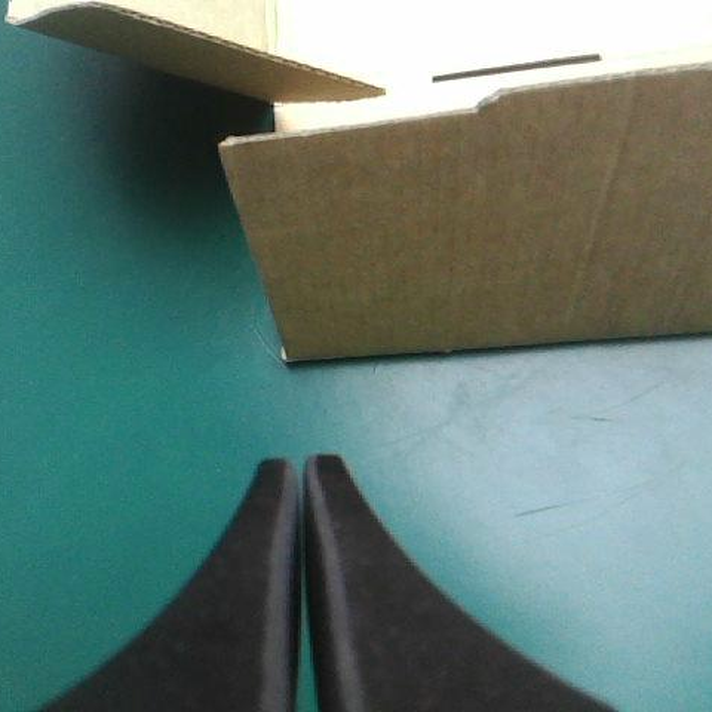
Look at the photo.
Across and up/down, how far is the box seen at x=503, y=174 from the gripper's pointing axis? 47 millimetres right; 43 millimetres up.
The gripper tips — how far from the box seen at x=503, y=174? About 93 millimetres.
